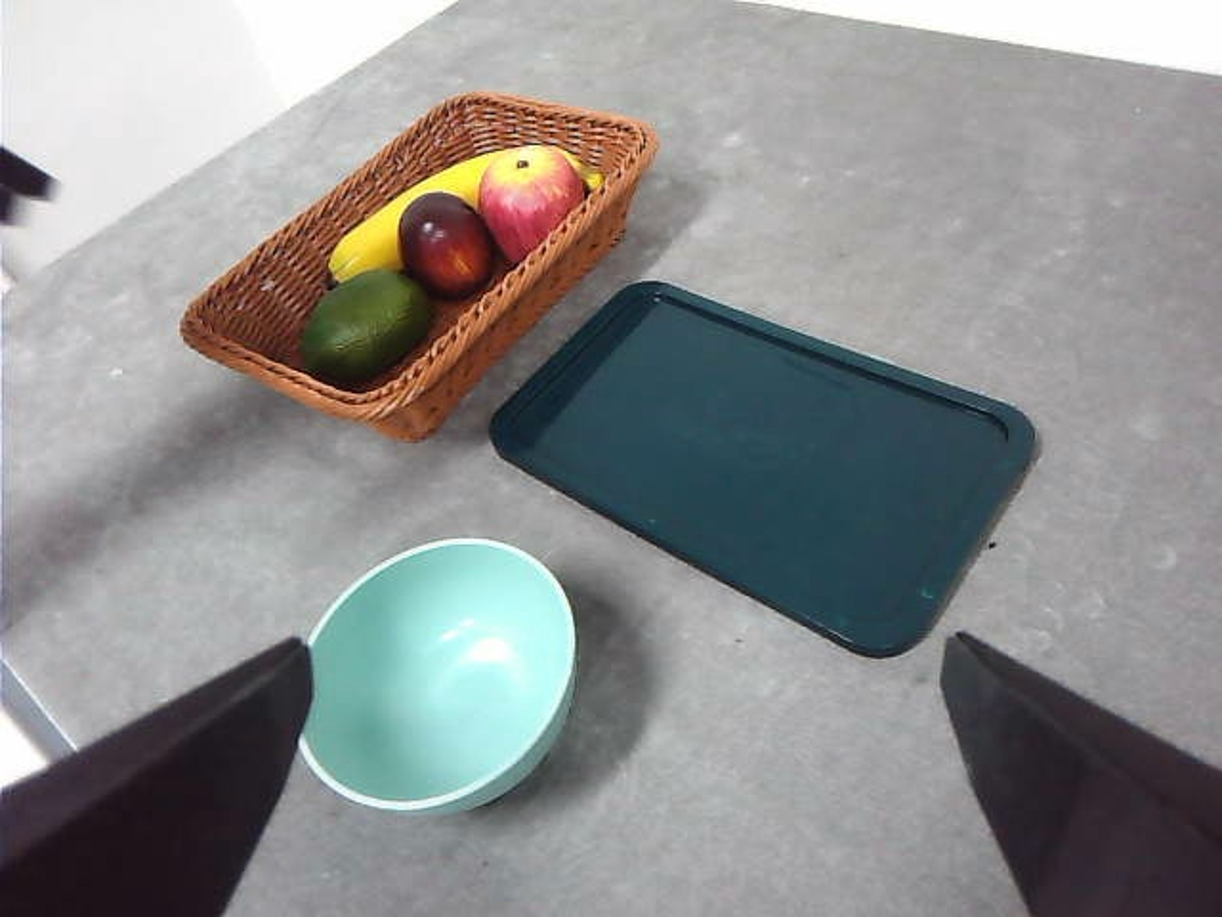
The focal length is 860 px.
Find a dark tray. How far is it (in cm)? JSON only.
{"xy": [829, 478], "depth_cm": 44.3}
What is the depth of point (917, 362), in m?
0.490
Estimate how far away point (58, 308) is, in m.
0.667
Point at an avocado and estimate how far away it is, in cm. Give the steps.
Location: (375, 316)
Edge pixels: (304, 362), (423, 290)
Size in pixels = √((423 − 304)² + (362 − 290)²) = 139 px
Actual size ≈ 8.5 cm
Depth = focal length × actual size / size in pixels = 860 × 8.5 / 139 = 52.6 cm
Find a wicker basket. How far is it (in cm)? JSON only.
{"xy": [243, 323], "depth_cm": 55.3}
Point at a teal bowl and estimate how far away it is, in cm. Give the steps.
Location: (443, 658)
Edge pixels: (428, 813), (452, 539)
Size in pixels = √((452 − 428)² + (813 − 539)²) = 275 px
Actual size ≈ 11.9 cm
Depth = focal length × actual size / size in pixels = 860 × 11.9 / 275 = 37.2 cm
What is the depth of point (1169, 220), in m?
0.529
